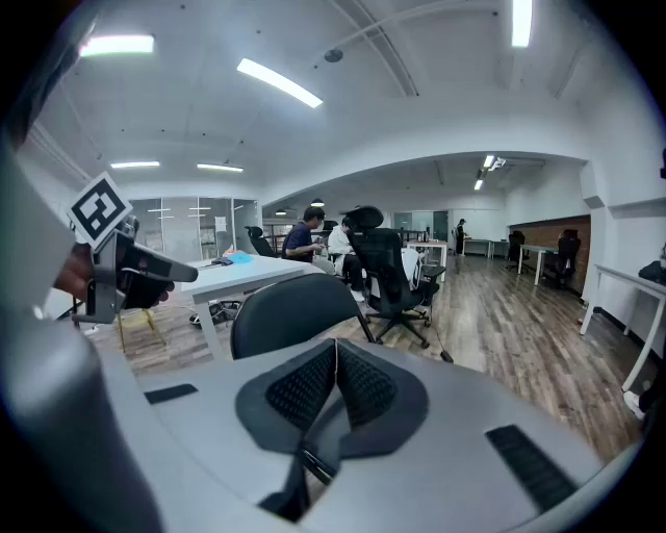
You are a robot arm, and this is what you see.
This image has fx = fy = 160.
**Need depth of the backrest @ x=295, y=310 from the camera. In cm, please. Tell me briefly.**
45 cm.

